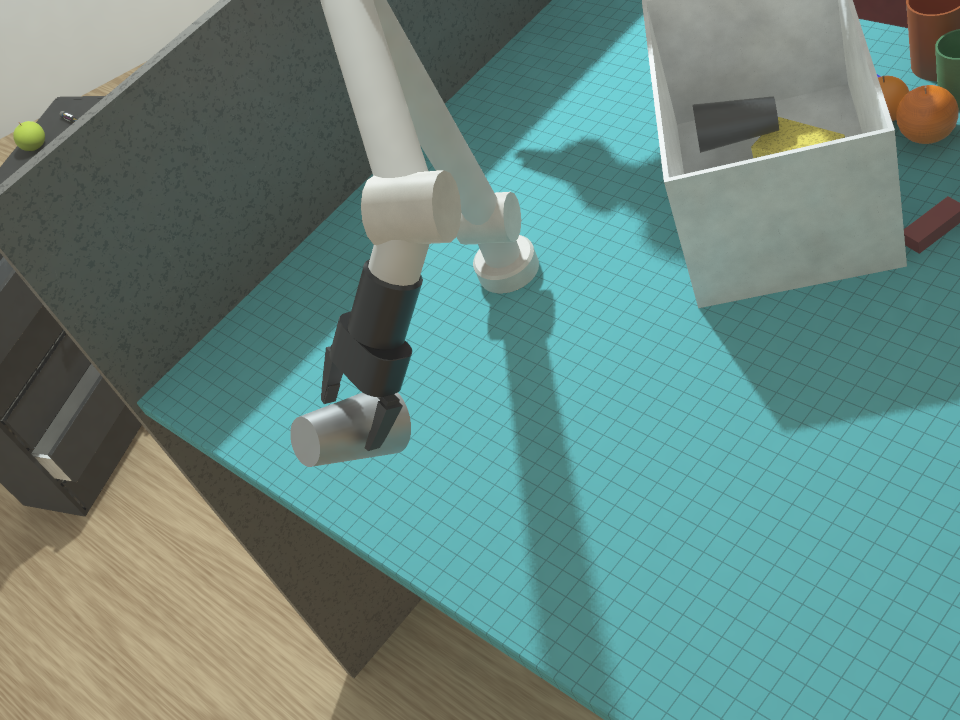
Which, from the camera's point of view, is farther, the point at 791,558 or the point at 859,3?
the point at 859,3

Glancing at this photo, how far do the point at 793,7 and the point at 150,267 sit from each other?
960 mm

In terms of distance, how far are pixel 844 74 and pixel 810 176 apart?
0.415 metres

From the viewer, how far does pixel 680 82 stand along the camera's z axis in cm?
180.1

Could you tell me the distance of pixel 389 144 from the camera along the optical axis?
1.183 meters

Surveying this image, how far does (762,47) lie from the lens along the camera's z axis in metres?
1.754

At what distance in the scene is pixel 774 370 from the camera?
1509mm

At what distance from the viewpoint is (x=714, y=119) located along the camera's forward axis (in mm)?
1699

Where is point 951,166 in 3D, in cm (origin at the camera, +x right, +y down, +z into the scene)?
(61.6, -25.3, 163.5)

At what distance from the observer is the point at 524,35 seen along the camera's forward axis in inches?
84.16

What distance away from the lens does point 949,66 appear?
5.420 feet

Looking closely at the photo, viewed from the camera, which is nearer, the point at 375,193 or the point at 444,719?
the point at 375,193

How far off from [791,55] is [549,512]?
0.762 m

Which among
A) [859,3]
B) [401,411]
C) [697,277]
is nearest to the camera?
[401,411]

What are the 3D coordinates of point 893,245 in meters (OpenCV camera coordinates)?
(0.503, -0.139, 1.524)

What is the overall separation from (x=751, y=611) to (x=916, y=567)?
174 mm

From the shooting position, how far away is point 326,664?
2.485m
